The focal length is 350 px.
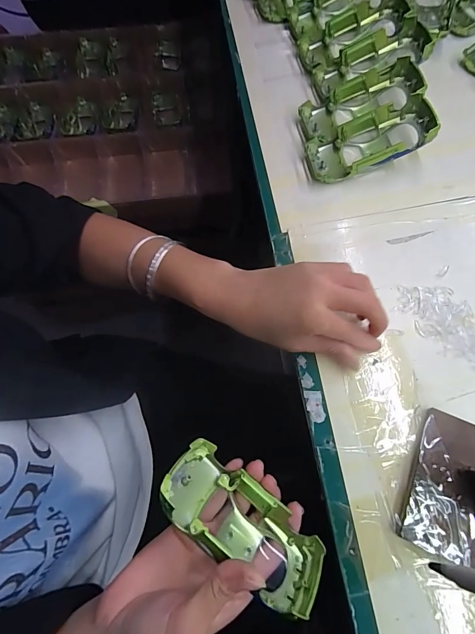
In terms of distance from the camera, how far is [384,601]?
0.24 metres

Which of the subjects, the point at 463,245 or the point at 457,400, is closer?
the point at 457,400

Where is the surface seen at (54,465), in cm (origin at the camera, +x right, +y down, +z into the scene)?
(-14.0, 11.8, 30.5)

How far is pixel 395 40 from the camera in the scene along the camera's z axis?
0.37 meters

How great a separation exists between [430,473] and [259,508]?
13.7cm

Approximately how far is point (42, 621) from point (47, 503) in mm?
73

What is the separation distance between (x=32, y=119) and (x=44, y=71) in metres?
0.12

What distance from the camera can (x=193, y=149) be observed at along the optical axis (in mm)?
655

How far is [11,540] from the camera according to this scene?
264 millimetres

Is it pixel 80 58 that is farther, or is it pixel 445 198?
pixel 80 58

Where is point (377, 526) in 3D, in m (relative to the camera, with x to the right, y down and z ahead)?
(0.111, 0.161, 0.259)

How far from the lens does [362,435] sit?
0.922 feet

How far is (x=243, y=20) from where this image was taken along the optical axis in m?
0.46

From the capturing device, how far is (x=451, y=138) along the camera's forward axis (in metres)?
0.36

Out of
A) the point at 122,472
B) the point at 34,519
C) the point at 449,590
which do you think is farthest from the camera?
the point at 122,472

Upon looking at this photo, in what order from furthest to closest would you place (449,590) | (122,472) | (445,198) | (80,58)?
(80,58) → (122,472) → (445,198) → (449,590)

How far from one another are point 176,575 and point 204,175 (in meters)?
0.58

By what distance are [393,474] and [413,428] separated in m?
0.04

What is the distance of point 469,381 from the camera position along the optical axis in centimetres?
27.9

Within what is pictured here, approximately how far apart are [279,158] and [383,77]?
0.469 feet

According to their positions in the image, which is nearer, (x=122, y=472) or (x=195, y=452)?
(x=195, y=452)

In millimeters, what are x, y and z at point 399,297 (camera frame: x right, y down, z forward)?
(158, -19, 310)

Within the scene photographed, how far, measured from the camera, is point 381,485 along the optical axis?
26.5cm
